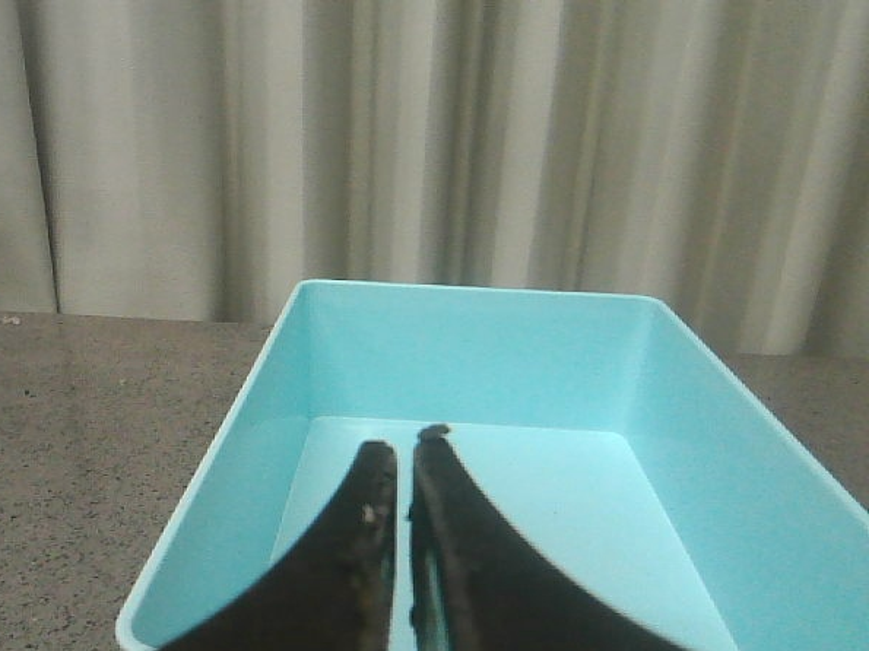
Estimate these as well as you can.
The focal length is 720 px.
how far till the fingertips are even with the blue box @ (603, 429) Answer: roughly 13.5 inches
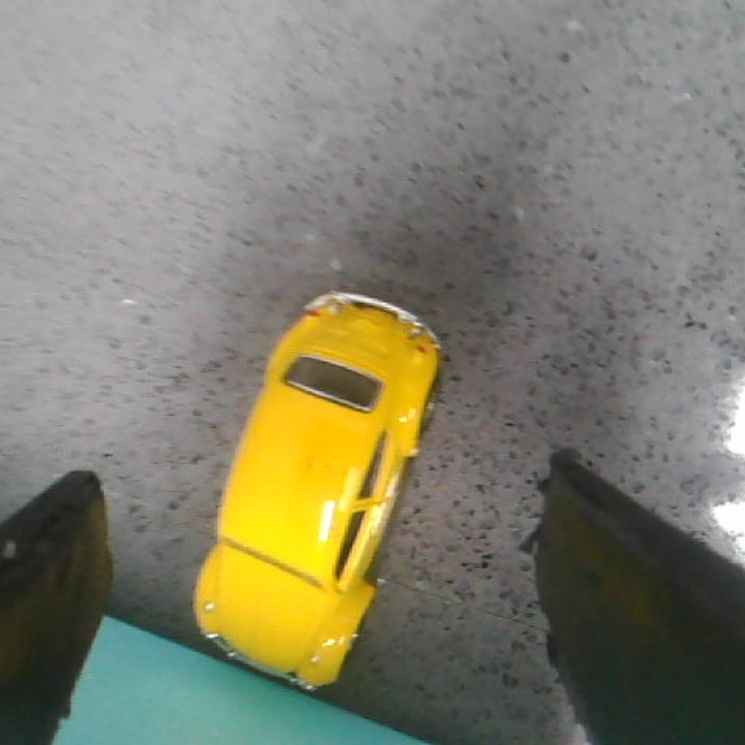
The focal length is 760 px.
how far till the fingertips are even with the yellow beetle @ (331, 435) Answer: roughly 2.6 inches
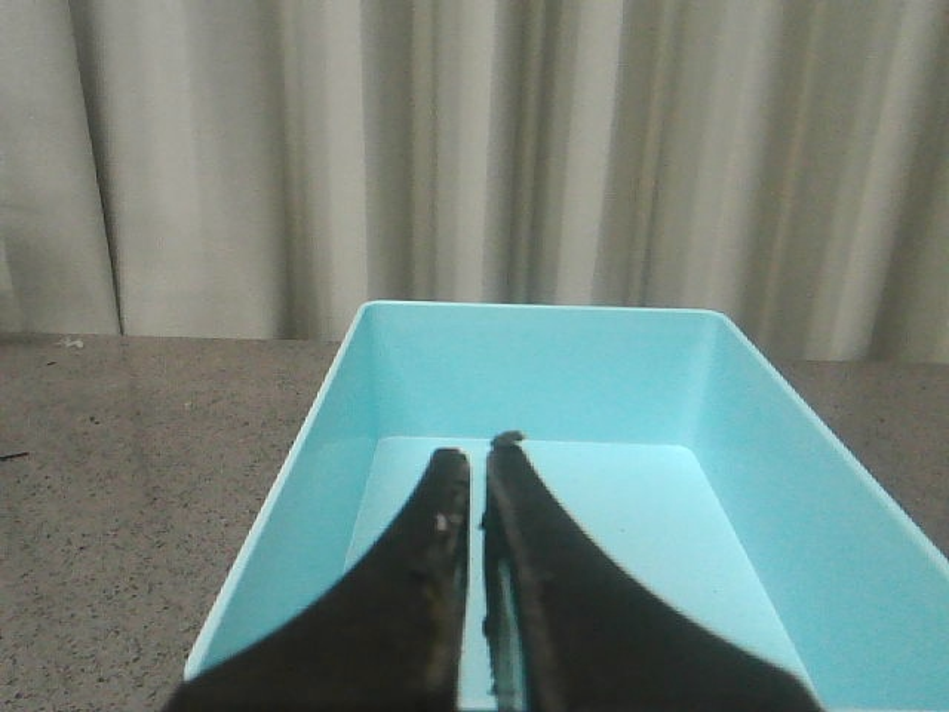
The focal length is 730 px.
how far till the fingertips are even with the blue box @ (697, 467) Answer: roughly 12.7 inches
